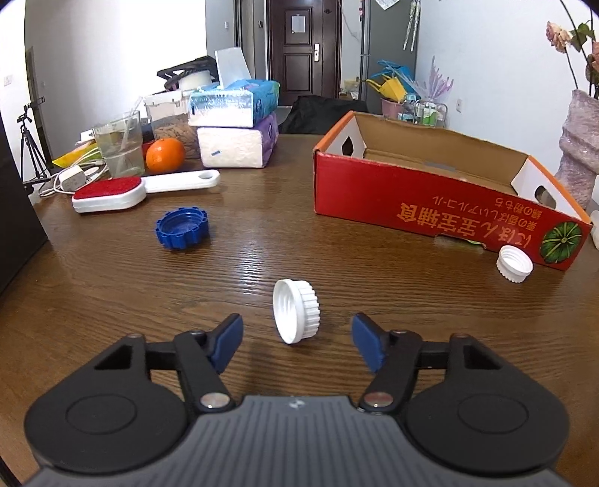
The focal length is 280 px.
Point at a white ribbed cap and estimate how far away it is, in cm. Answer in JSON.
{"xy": [296, 308], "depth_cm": 16.0}
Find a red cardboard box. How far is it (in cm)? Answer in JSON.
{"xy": [398, 175], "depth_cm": 23.9}
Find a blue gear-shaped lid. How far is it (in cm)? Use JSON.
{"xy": [175, 235], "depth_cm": 23.9}
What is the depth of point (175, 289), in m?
0.216
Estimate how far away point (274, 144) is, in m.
0.451
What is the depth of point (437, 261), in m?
0.241
